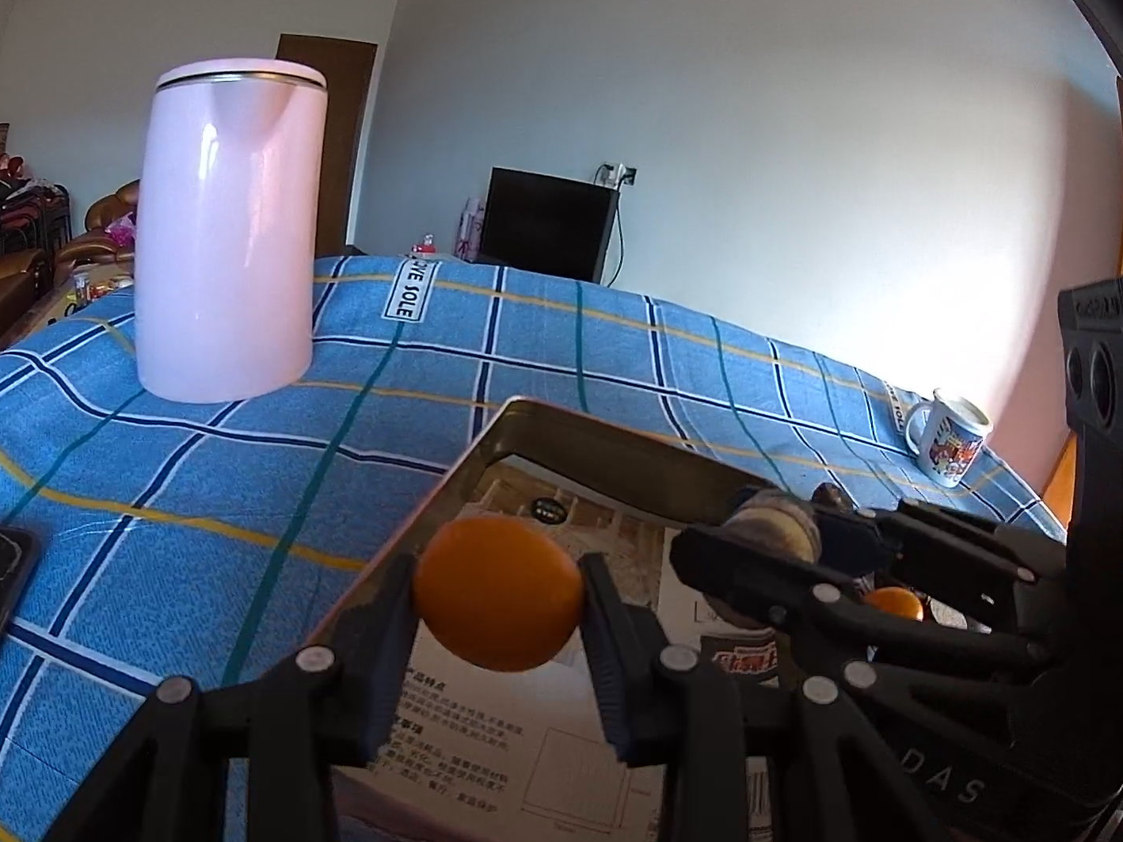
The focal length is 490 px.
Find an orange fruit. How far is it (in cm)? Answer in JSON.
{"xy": [500, 594], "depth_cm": 9.7}
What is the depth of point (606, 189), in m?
1.483
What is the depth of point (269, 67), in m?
0.187
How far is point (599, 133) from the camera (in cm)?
165.4
